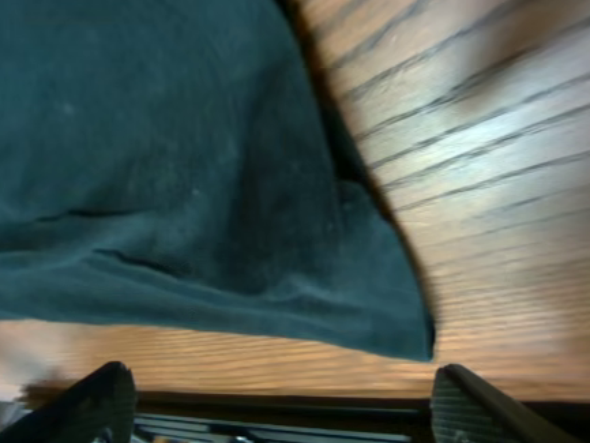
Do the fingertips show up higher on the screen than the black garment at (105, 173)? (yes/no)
No.

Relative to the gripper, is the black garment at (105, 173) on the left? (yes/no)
yes

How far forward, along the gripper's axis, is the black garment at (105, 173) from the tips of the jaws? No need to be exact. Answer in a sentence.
Depth-wise, along the approach, the black garment at (105, 173) lies in front of the fingers by 8cm.

